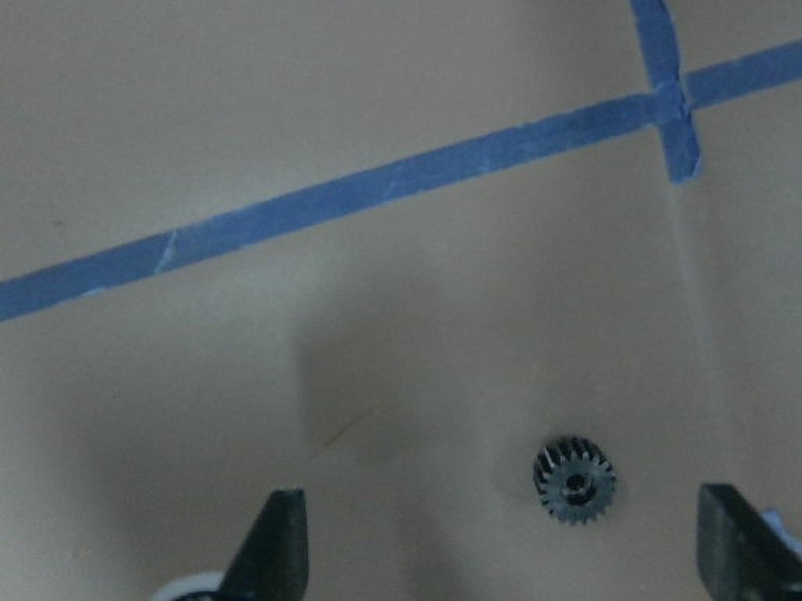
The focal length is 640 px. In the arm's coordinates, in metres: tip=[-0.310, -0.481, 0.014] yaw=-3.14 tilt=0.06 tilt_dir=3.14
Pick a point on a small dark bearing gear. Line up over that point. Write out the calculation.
Small dark bearing gear: pixel (575, 479)
Spot straight below the gripper: (486, 460)
Offset right in the picture ≈ 0.025 m
Offset up in the picture ≈ -0.005 m
Picture right, in the arm's axes = (cos(yaw), sin(yaw)) = (cos(-3.14), sin(-3.14)) = (-1.000, -0.002)
Picture up, in the arm's axes = (-sin(yaw), cos(yaw)) = (0.002, -1.000)
Move = offset right × picture right + offset up × picture up = 0.025 × (-1.000, -0.002) + (-0.005) × (0.002, -1.000) = (-0.025, 0.005) m
Goal = tip + move = (-0.310, -0.481) + (-0.025, 0.005) = (-0.335, -0.476) m
Distance to move = √((-0.025)² + 0.005²) = 0.025 m
Lined up before moving (within 0.02 m)? 0.025 ≥ 0.02, so no
